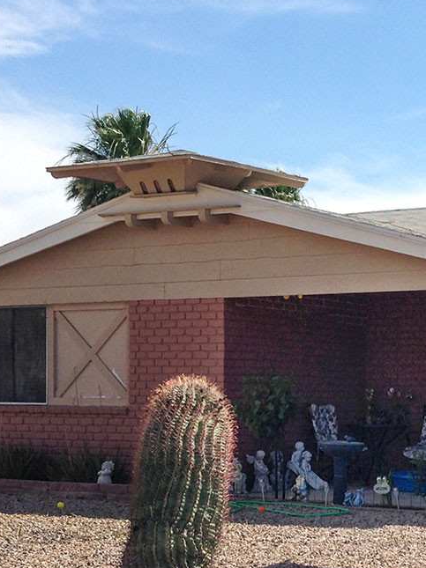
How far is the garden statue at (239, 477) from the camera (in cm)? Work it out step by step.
Edge pixels: (238, 459), (238, 496)
True size ≈ 39.0 cm
Apparent size = 496 − 459 = 37 px
Focal length ≈ 1160 px
Distance = focal length × true size / apparent size = 1160 × 39.0 / 37 = 1222.7 cm
